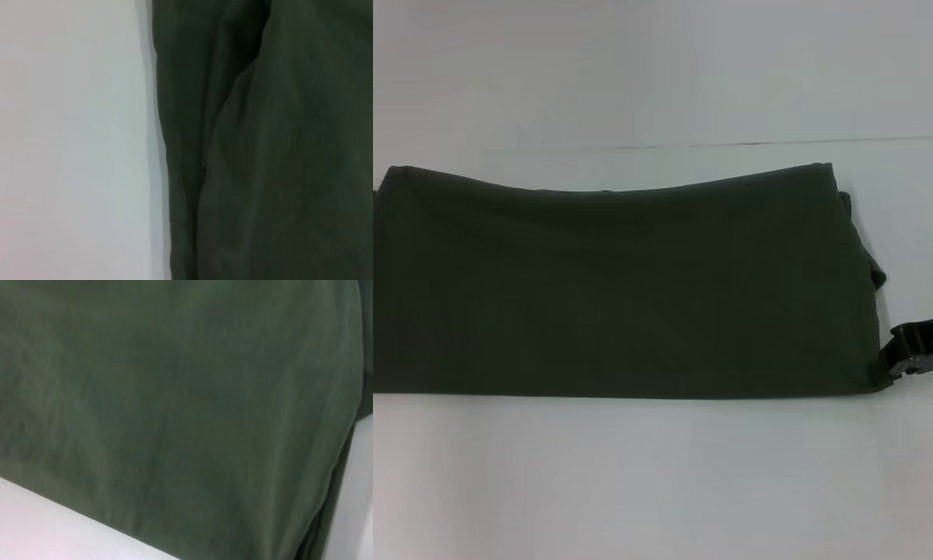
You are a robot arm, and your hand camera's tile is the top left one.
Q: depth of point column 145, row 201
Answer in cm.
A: approximately 21.1 centimetres
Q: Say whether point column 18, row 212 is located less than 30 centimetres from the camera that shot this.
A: yes
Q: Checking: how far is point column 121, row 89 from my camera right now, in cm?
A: approximately 23.5 centimetres
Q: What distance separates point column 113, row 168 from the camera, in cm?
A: approximately 21.3 centimetres
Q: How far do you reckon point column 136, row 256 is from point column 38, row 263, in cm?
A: approximately 4.5 centimetres
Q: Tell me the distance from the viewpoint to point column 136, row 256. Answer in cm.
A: approximately 19.8 centimetres
